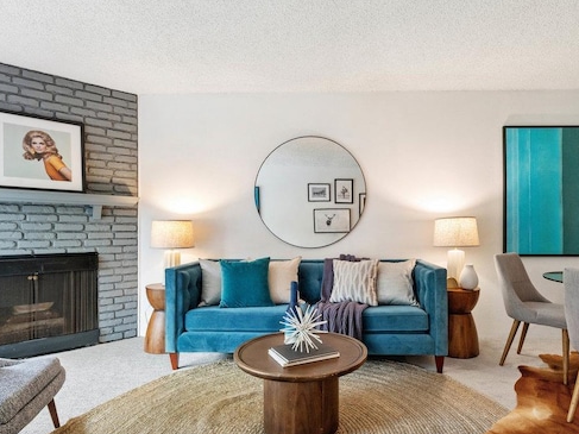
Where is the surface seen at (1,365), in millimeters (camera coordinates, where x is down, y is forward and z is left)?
(753, 1893, 1438)

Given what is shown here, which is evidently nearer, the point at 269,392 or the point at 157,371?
the point at 269,392

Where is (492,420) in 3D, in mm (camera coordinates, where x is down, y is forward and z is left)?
(1142, 1834, -1143)

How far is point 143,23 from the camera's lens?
2.58m

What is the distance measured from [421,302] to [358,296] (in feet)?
1.69

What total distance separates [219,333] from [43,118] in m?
2.55

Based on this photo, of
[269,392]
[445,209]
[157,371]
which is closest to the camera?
[269,392]

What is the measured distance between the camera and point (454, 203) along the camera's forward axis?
3.51 meters

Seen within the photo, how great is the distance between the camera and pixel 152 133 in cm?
391

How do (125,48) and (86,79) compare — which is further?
(86,79)

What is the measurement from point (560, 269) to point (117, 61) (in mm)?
4594

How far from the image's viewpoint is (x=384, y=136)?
364 cm

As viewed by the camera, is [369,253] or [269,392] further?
[369,253]

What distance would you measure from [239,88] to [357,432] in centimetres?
321

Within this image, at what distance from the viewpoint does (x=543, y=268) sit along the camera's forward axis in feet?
11.0

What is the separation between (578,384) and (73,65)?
4.41 m

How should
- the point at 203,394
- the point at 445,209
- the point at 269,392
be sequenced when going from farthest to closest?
the point at 445,209 → the point at 203,394 → the point at 269,392

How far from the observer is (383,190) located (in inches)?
143

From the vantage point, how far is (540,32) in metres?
2.44

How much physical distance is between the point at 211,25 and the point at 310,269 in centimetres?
213

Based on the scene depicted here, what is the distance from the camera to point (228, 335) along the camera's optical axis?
2772 millimetres

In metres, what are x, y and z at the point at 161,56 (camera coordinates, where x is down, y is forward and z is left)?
(-1.31, 3.06, 1.04)

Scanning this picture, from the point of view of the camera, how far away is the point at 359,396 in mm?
2204
